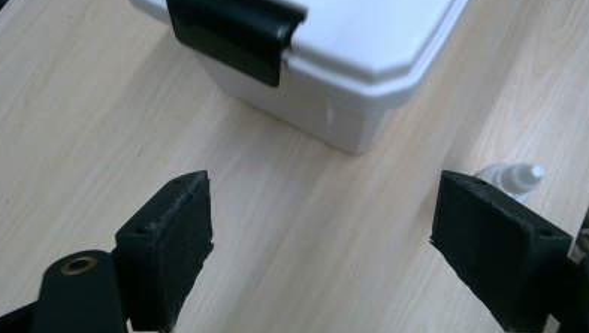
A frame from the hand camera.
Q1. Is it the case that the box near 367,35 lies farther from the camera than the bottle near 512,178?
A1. nope

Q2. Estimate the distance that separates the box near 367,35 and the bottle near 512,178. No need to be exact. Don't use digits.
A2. twelve centimetres

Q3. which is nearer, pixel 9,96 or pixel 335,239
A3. pixel 335,239

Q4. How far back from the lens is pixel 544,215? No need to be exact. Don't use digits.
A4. twenty-four centimetres

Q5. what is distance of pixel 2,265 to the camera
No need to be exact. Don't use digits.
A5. twenty-nine centimetres

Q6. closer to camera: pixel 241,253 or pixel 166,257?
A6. pixel 166,257

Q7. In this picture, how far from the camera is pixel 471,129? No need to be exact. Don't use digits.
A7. twenty-seven centimetres

